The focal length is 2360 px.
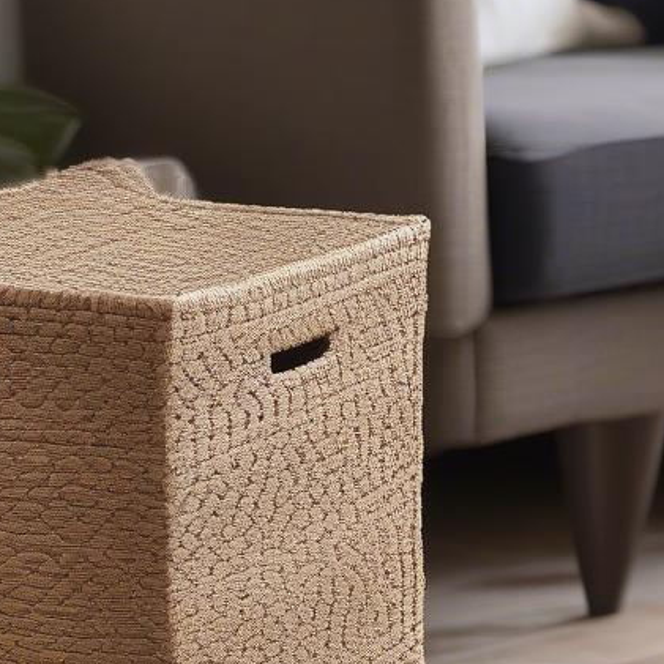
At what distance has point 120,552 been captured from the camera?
1.53 m

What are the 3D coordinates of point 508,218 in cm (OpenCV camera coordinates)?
(17, -11, 221)

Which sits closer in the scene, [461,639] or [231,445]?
[231,445]

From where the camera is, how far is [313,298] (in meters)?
1.66

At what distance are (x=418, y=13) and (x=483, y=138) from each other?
0.14m

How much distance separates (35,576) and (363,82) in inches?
31.4

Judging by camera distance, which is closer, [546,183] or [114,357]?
[114,357]

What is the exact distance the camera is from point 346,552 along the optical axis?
5.68 ft

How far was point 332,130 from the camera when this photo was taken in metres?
2.26

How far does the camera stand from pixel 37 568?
155 cm

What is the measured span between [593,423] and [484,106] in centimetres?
33

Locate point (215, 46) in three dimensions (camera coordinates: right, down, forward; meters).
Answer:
(-0.12, -0.29, 2.41)

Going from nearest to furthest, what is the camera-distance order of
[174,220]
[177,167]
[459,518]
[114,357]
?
[114,357] → [174,220] → [177,167] → [459,518]

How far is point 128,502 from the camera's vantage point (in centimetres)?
152

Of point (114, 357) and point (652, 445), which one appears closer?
point (114, 357)

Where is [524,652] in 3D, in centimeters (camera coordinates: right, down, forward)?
(18, 30, 223)

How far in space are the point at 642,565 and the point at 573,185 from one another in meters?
0.50

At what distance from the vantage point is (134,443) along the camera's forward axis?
1513mm

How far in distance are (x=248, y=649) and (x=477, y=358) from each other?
656mm

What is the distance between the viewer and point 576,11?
2.86 meters

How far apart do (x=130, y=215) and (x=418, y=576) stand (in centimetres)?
37

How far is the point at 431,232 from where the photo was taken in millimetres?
2050

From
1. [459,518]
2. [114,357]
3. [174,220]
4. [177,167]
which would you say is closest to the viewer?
[114,357]
